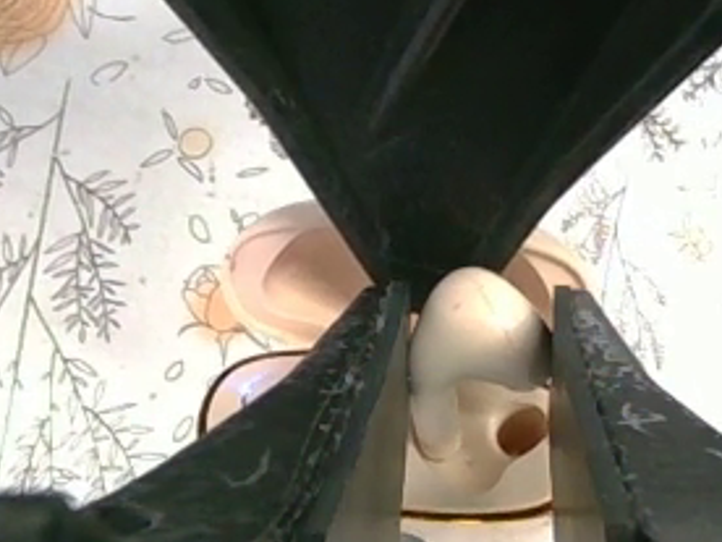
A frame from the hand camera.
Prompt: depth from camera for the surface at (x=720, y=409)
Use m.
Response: 0.308

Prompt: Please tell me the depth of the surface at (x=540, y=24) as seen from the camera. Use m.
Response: 0.117

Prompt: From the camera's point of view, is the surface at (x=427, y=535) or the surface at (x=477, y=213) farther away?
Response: surface at (x=427, y=535)

